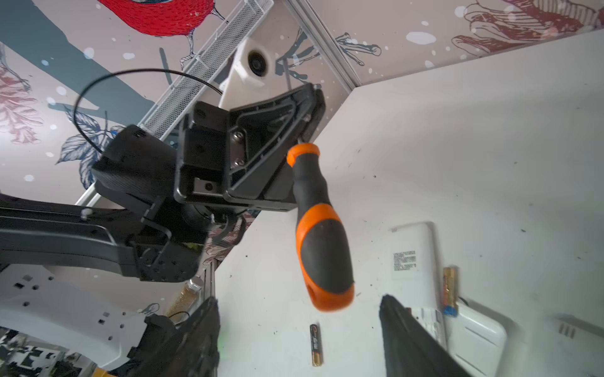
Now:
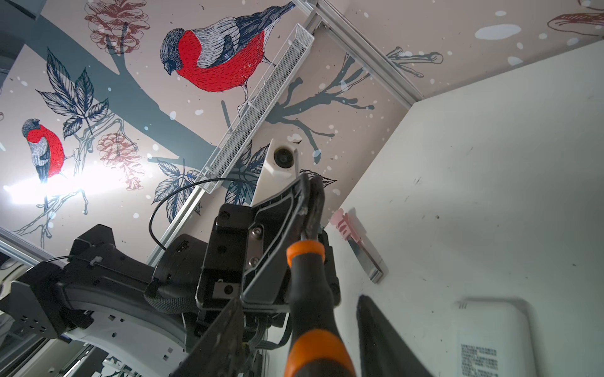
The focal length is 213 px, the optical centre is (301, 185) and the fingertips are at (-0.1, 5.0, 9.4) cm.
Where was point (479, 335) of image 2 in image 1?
[404, 245]
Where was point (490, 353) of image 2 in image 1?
[411, 253]
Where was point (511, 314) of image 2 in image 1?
[424, 229]
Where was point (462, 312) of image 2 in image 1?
[393, 234]
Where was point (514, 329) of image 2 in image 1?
[426, 237]
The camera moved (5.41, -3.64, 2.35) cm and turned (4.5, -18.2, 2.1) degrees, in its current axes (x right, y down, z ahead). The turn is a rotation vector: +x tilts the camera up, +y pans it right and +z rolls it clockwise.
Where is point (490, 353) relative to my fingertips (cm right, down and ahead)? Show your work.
Match in image 1: (411, 253)
Lens distortion: small
With the camera's turn undone = (411, 253) rotated by (-4.5, 18.2, -2.1) degrees = (528, 287)
Disparity in y = 287 - 353 = -66 px
Pixels from centre = 287 - 185 = 102 px
Depth = (focal length · move down - pixels from centre · move ahead) / disparity = (213 · (-3.64) - 102 · 2.35) / (-66) = (-775.32 - 239.7) / (-66) = -1015.02 / (-66) = 15.4 cm
Right of the camera ≈ 13.8 cm
Down from the camera ≈ 11.5 cm
From the fingertips = (right, down, depth) - fingertips = (13.8, 11.5, 15.4) - (-0.1, 5.0, 9.4) = (13.9, 6.5, 6.0) cm
Between the fingers? no
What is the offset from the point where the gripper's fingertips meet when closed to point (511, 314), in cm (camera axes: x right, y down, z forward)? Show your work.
Match in image 1: (424, 229)
Lens distortion: small, but non-square pixels can throw off triangulation
Depth by eye ≈ 17.0 cm
Right of the camera ≈ 16.9 cm
Down from the camera ≈ 9.7 cm
From the fingertips = (right, down, depth) - fingertips = (16.9, 9.7, 17.0) - (-0.1, 5.0, 9.4) = (17.0, 4.7, 7.6) cm
Between the fingers? no
